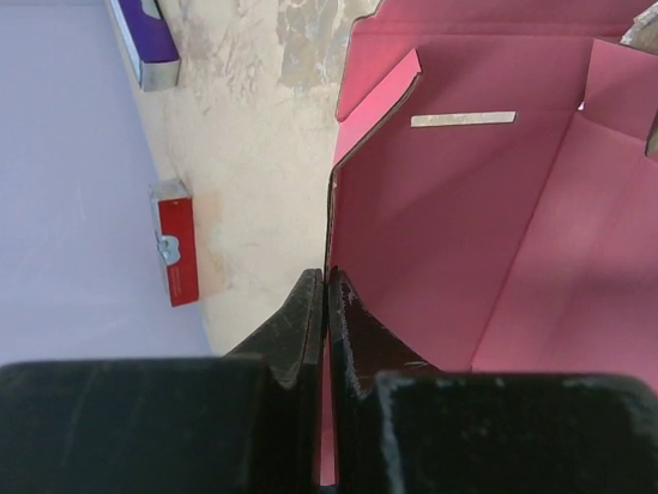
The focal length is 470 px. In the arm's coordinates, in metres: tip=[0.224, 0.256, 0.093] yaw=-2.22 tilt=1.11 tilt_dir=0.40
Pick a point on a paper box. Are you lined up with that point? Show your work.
Paper box: at (526, 244)
Going straight down, the gripper lands at: (383, 264)
Gap right in the picture ≈ 0.013 m
Gap up in the picture ≈ 0.000 m
Picture right, in the arm's axes = (cos(yaw), sin(yaw)) = (cos(-2.22), sin(-2.22)) = (-0.605, -0.797)
Picture up, in the arm's axes = (-sin(yaw), cos(yaw)) = (0.797, -0.605)
Move = gap right * picture right + gap up * picture up = 0.013 * (-0.605, -0.797) + 0.000 * (0.797, -0.605) = (-0.008, -0.010) m
Goal = tip + move = (0.224, 0.256) + (-0.008, -0.010) = (0.216, 0.246) m
Distance to move = sqrt((-0.008)^2 + (-0.010)^2) = 0.013 m
Lined up (within 0.02 m)? 0.013 < 0.02, so yes
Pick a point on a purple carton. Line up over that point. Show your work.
Purple carton: at (145, 34)
Going straight down, the gripper lands at: (383, 264)
Gap right in the picture ≈ -0.443 m
Gap up in the picture ≈ 0.061 m
Picture right, in the arm's axes = (cos(yaw), sin(yaw)) = (cos(-2.22), sin(-2.22)) = (-0.605, -0.797)
Picture up, in the arm's axes = (-sin(yaw), cos(yaw)) = (0.797, -0.605)
Move = gap right * picture right + gap up * picture up = -0.443 * (-0.605, -0.797) + 0.061 * (0.797, -0.605) = (0.317, 0.316) m
Goal = tip + move = (0.224, 0.256) + (0.317, 0.316) = (0.541, 0.572) m
Distance to move = sqrt(0.317^2 + 0.316^2) = 0.448 m
Lined up to begin with (within 0.02 m)? 0.448 >= 0.02, so no
